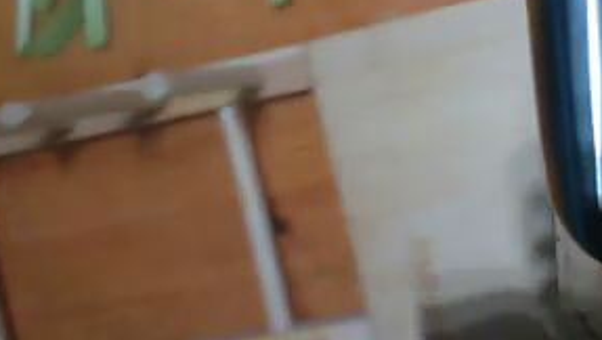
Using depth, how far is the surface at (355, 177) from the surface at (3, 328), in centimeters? about 18 centimeters
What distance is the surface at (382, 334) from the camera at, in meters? about 0.39 meters
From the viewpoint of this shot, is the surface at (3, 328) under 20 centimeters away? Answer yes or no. no
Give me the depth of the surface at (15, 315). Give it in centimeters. about 46 centimeters
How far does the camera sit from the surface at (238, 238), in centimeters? about 42 centimeters
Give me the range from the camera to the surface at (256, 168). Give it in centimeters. about 41 centimeters
